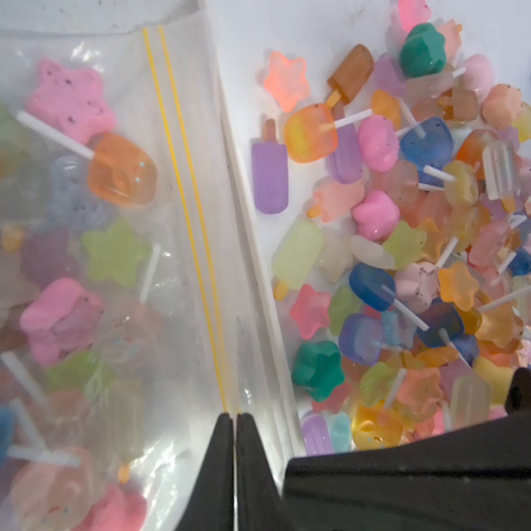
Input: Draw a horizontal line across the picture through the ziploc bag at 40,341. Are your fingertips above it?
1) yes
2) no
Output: 2)
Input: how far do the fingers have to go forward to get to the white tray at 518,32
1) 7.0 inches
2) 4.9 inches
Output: 1)
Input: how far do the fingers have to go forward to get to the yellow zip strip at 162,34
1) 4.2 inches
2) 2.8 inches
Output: 2)
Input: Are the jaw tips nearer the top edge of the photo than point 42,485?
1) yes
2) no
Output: 1)
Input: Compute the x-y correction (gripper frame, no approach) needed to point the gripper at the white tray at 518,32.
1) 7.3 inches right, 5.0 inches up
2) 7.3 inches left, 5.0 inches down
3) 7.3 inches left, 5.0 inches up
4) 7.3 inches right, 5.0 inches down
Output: 1)
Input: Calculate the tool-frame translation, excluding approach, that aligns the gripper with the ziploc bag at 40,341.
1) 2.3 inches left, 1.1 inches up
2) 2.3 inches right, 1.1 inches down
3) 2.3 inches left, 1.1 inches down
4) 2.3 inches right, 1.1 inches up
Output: 1)
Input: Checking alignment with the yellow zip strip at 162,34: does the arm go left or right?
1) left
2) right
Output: 1)
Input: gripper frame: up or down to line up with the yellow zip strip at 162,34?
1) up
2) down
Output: 1)
